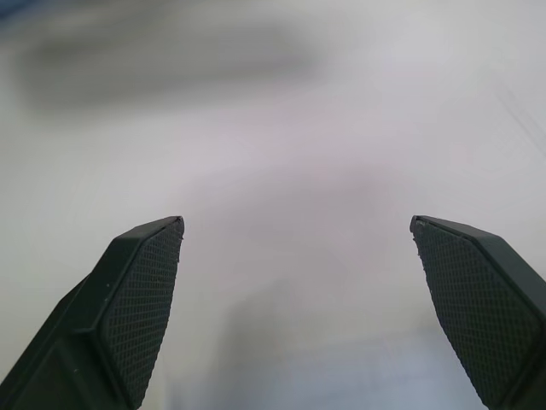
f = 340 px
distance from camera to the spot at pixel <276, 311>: 5.2 in
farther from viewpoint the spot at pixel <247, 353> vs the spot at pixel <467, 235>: the spot at pixel <247, 353>
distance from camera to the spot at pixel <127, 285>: 2.6 in
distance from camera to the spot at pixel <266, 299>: 5.2 in
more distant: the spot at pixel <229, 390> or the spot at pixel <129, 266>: the spot at pixel <229, 390>
